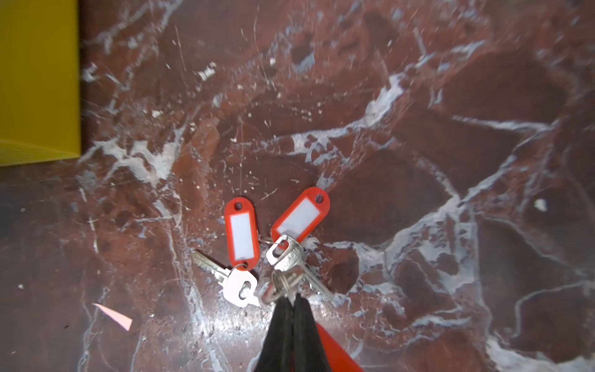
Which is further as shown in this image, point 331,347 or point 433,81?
point 433,81

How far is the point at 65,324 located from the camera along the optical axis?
0.17 meters

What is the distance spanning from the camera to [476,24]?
0.14 m

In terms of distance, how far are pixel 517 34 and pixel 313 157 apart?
0.506 ft

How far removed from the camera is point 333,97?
15.1 cm

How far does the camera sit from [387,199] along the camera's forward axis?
0.14m

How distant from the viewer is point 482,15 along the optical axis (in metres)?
0.14

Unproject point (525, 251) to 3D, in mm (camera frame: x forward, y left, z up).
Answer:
(132, -149, -38)

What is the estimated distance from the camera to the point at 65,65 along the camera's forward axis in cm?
15.5

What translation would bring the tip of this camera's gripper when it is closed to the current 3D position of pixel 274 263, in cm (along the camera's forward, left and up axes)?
(5.3, 1.2, 0.1)

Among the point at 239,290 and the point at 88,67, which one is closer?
the point at 239,290

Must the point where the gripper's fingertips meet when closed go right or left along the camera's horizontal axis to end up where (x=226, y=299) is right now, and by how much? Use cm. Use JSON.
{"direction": "left", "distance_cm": 4.8}

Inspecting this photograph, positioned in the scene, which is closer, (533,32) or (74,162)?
(533,32)

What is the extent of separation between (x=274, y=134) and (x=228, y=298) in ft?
0.38

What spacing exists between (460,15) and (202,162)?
207 millimetres

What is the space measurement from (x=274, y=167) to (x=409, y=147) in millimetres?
95

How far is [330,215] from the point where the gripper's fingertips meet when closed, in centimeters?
6.7

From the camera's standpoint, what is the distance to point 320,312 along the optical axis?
14.4 centimetres

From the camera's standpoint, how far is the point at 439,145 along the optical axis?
0.14 metres

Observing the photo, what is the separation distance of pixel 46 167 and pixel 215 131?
0.15 meters

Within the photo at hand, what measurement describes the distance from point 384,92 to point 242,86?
10.4 centimetres

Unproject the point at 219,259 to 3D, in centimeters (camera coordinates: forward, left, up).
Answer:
(15.4, 5.3, -5.0)

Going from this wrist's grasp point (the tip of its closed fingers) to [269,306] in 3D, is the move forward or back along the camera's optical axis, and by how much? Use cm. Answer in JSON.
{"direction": "forward", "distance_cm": 5.4}

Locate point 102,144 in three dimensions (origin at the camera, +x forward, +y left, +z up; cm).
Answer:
(17.0, 15.3, 3.3)

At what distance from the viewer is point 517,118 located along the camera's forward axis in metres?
0.14

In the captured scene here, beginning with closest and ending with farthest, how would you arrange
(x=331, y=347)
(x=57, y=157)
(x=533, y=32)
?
(x=331, y=347)
(x=533, y=32)
(x=57, y=157)

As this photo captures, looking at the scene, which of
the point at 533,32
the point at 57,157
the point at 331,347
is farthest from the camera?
the point at 57,157
